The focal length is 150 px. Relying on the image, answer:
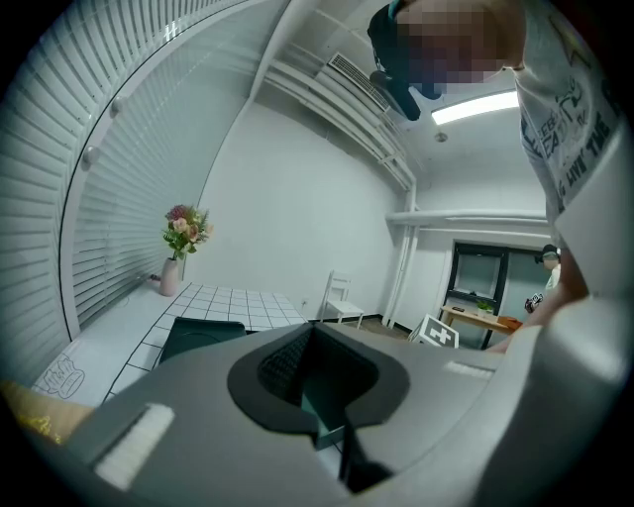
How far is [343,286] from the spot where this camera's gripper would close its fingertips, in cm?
222.6

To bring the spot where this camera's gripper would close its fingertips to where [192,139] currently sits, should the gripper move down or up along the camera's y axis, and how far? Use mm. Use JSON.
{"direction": "up", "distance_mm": 598}

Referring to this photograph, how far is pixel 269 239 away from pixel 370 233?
172.8cm

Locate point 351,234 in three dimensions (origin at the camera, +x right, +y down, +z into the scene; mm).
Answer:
(556, -253, 2240)

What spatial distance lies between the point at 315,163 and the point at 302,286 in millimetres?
1613

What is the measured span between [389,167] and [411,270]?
191.1 cm

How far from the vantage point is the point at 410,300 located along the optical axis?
2.382 meters

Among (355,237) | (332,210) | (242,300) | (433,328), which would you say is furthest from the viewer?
(355,237)

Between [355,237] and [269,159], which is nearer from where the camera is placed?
[269,159]

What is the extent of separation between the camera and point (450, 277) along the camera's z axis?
196.2 centimetres

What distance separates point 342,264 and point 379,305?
1521mm

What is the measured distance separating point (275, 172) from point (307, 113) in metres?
1.104

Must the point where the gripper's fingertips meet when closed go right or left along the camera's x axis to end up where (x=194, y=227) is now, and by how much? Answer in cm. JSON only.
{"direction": "left", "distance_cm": 34.9}

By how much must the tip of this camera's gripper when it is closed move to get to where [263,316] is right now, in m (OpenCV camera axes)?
(-0.189, 0.178, 0.376)

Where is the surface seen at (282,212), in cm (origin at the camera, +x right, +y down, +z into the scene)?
(-35.9, -43.3, 164.0)

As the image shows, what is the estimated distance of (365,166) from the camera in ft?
7.549

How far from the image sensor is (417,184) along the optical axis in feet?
8.497

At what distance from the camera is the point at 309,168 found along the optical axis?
1765 mm

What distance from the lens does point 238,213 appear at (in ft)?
4.527

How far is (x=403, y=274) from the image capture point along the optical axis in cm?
254.4

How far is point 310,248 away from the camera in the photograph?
188.3 centimetres

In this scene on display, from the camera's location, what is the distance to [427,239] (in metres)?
2.398

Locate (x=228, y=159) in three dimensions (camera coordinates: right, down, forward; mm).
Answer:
(-869, -917, 1251)

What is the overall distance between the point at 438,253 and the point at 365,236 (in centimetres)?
138.0

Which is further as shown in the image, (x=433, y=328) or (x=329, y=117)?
(x=329, y=117)

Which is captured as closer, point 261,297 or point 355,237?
point 261,297

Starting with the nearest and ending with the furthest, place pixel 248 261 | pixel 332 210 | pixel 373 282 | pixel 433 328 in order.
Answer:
pixel 433 328 → pixel 248 261 → pixel 332 210 → pixel 373 282
